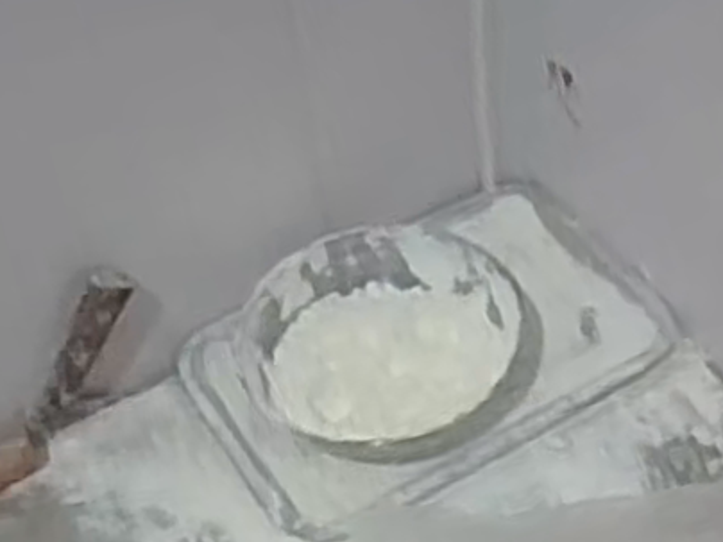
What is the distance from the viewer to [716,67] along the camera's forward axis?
2.218 ft

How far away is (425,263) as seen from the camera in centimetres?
82.3

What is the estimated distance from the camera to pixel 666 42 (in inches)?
27.67

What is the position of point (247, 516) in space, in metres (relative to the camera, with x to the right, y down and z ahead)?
(-0.067, 0.145, 0.757)

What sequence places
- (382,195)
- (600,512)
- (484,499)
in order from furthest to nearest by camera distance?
(382,195)
(484,499)
(600,512)

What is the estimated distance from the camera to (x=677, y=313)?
32.70 inches

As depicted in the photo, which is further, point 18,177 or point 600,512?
point 18,177

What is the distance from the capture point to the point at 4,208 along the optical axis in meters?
0.827

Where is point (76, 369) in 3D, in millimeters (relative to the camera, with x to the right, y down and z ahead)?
(-171, 59, 773)

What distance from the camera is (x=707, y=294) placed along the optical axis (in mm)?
792

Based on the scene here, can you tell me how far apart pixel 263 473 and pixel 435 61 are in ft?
0.981

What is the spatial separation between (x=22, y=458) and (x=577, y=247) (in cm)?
38.5

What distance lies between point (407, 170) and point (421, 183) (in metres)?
0.013

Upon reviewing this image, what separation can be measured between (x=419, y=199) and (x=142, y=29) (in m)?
0.216

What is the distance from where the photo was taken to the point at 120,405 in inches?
32.40

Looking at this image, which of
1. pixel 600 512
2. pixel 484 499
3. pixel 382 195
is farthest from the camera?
pixel 382 195

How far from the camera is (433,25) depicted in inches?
33.98

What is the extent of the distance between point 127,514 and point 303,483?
4.21 inches

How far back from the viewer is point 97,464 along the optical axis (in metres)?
0.793

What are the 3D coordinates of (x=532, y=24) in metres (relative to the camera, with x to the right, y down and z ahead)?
(0.104, -0.149, 0.789)

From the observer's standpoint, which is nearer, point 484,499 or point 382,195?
point 484,499

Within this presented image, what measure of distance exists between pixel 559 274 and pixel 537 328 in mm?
47

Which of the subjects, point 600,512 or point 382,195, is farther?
point 382,195
